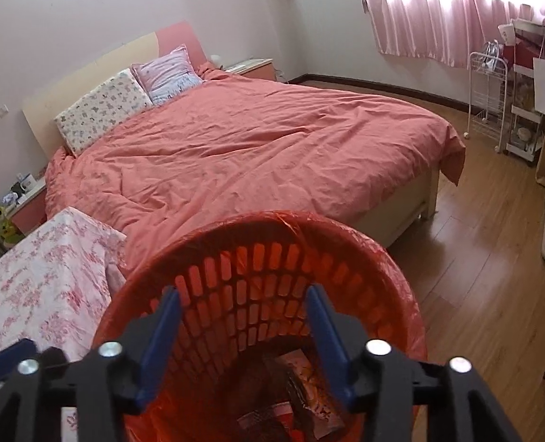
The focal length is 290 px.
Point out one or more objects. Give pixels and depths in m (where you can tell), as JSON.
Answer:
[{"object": "trash", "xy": [284, 411], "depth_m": 0.335}, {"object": "table", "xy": [47, 283], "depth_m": 0.286}, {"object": "rack", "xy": [531, 113]}, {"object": "basket", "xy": [270, 226], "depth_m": 0.283}]

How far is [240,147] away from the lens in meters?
1.012

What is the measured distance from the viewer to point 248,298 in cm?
35.4

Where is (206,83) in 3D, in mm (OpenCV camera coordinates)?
(-448, -985, 1878)

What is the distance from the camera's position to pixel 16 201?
148.8 centimetres

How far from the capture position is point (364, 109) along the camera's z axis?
95.7 cm

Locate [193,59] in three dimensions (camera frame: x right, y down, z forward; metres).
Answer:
(-0.606, -1.307, 2.032)

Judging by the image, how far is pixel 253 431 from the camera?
1.053 feet

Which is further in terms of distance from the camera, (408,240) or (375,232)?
(408,240)

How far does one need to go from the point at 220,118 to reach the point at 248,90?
0.366 metres

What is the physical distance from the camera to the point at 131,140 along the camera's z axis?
57.79 inches

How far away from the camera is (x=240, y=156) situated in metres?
0.949

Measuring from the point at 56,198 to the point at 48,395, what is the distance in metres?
1.501

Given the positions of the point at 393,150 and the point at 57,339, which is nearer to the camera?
the point at 57,339

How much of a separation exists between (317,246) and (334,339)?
0.613ft

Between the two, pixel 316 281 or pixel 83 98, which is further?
pixel 83 98

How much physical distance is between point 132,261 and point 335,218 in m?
0.488

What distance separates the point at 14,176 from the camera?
159.9 centimetres
